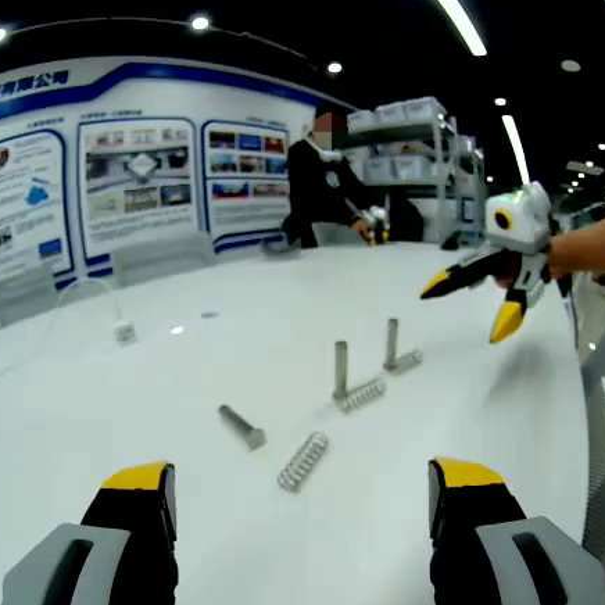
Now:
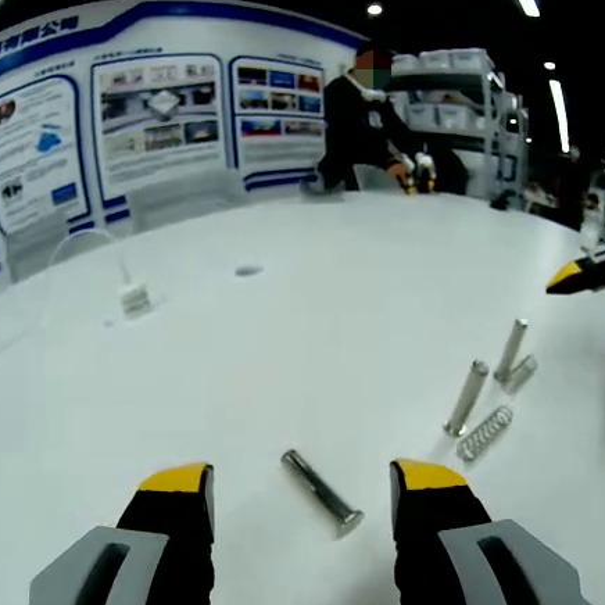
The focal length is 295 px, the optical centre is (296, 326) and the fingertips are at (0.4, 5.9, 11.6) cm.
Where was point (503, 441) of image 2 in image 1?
[380, 402]
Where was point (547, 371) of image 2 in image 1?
[436, 359]
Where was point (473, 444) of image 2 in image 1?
[352, 401]
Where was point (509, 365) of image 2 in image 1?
[394, 356]
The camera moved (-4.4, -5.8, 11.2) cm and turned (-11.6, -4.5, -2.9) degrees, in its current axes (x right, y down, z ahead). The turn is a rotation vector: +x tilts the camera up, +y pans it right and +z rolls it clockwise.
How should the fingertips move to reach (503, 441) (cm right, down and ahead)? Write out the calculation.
Match in image 1: (380, 402)
Lens distortion: too large to triangulate
Depth by eye ≈ 15.7 cm
Right of the camera ≈ 14.4 cm
Down from the camera ≈ 8.1 cm
Offset = (right, down, depth) - fingertips = (14.4, 8.1, 15.7) - (0.4, 5.9, 11.6) = (14.0, 2.2, 4.1) cm
Is that point where the fingertips would close? no
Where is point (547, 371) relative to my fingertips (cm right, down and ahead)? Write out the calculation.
Match in image 1: (436, 359)
Lens distortion: too large to triangulate
Depth by eye ≈ 20.6 cm
Right of the camera ≈ 24.3 cm
Down from the camera ≈ 4.3 cm
Offset = (right, down, depth) - fingertips = (24.3, 4.3, 20.6) - (0.4, 5.9, 11.6) = (23.9, -1.6, 9.0) cm
Is that point where the fingertips would close? no
